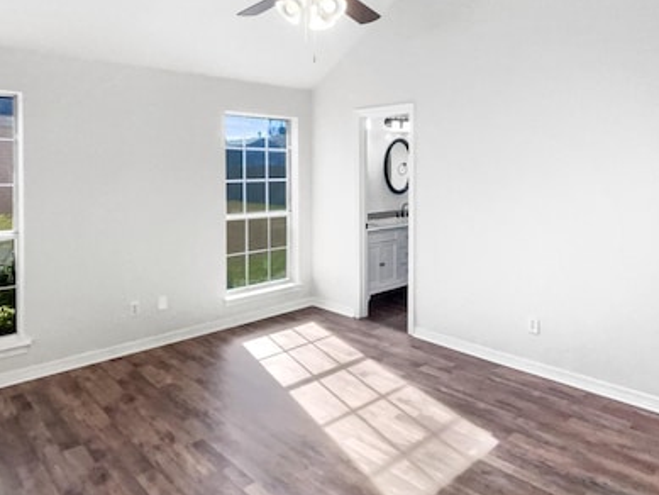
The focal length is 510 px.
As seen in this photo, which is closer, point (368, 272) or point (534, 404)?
point (534, 404)

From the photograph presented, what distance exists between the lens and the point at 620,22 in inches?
131

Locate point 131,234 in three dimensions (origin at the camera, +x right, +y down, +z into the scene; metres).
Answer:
(-1.72, -0.10, 4.46)

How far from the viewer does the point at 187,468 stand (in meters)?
2.69

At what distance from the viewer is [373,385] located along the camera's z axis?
12.2 feet

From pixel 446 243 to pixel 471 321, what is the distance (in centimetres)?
72

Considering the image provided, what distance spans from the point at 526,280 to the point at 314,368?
1830 millimetres

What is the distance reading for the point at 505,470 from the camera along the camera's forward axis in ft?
8.64

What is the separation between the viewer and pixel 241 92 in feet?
16.9

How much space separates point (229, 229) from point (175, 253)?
73cm

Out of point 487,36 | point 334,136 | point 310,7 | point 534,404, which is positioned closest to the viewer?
point 310,7

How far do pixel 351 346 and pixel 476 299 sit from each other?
1188 millimetres

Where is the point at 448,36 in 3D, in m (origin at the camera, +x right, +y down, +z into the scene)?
(1.01, -1.78, 4.34)

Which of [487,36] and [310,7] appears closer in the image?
[310,7]

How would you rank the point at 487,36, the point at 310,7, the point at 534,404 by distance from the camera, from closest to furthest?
the point at 310,7 → the point at 534,404 → the point at 487,36

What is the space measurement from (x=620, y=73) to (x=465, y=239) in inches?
65.5

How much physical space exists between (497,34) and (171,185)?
120 inches

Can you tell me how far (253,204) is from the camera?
5508mm

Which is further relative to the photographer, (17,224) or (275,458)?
(17,224)

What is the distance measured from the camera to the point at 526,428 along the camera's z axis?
3086 millimetres

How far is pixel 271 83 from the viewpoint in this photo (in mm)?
5375

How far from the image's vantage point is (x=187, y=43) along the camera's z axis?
433 cm

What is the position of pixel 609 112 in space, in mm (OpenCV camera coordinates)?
(1903, -910, 3438)
